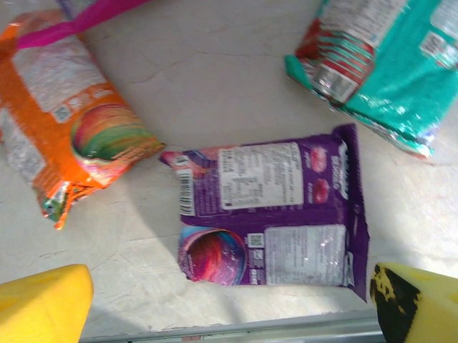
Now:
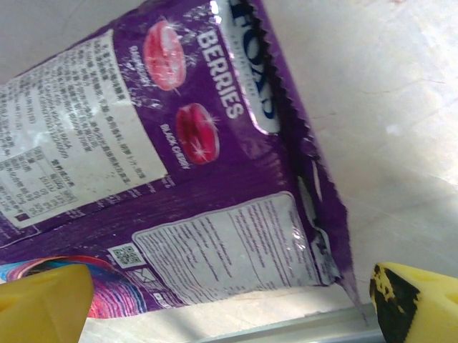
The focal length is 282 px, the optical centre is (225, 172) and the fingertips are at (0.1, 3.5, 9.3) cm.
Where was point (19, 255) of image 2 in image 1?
[212, 223]
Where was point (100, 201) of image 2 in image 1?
[266, 207]
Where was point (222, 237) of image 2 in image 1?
[308, 241]
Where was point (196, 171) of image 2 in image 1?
[313, 205]
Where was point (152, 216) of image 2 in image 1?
[282, 221]
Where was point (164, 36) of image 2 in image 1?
[319, 153]
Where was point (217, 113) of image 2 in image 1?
[329, 184]
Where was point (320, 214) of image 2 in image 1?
[351, 243]
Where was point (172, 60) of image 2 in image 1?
[321, 162]
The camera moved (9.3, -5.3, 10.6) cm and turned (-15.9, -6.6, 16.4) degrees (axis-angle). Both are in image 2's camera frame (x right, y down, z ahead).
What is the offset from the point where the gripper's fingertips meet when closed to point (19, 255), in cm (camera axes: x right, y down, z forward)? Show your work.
Match in image 1: (212, 223)
Lens distortion: small
Without the rotation = (212, 223) rotated by (15.9, 6.6, -16.4) degrees = (248, 142)
Parallax in x = 248 − 19 = 229 px
Pixels from centre = 248 − 225 = 23 px
Depth = (focal length × move right − pixels from centre × move ahead) ÷ parallax = (282 × 9.3 − 23 × 10.6) ÷ 229 = (2622.6 − 243.8) ÷ 229 = 2378.8 ÷ 229 = 10.4 cm
Right of the camera = (x − centre x) × depth ÷ focal length = (19 − 225) × 10.4 ÷ 282 = -7.6 cm
Down from the camera = (y − centre y) × depth ÷ focal length = (255 − 172) × 10.4 ÷ 282 = 3.1 cm
From the fingertips = (right, down, depth) − fingertips = (-7.6, 3.1, 10.4) − (0.1, 3.5, 9.3) = (-7.7, -0.4, 1.1) cm
Is that point where the fingertips would close? no
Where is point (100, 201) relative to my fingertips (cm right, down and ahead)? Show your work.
Match in image 1: (266, 207)
Lens distortion: small
Without the rotation = (266, 207) rotated by (15.9, 6.6, -16.4) degrees = (297, 111)
Parallax in x = 297 − 100 = 197 px
Pixels from centre = 297 − 225 = 72 px
Depth = (focal length × move right − pixels from centre × move ahead) ÷ parallax = (282 × 9.3 − 72 × 10.6) ÷ 197 = (2622.6 − 763.2) ÷ 197 = 1859.4 ÷ 197 = 9.4 cm
Right of the camera = (x − centre x) × depth ÷ focal length = (100 − 225) × 9.4 ÷ 282 = -4.2 cm
Down from the camera = (y − centre y) × depth ÷ focal length = (201 − 172) × 9.4 ÷ 282 = 1.0 cm
From the fingertips = (right, down, depth) − fingertips = (-4.2, 1.0, 9.4) − (0.1, 3.5, 9.3) = (-4.3, -2.5, 0.1) cm
Is that point where the fingertips would close? no
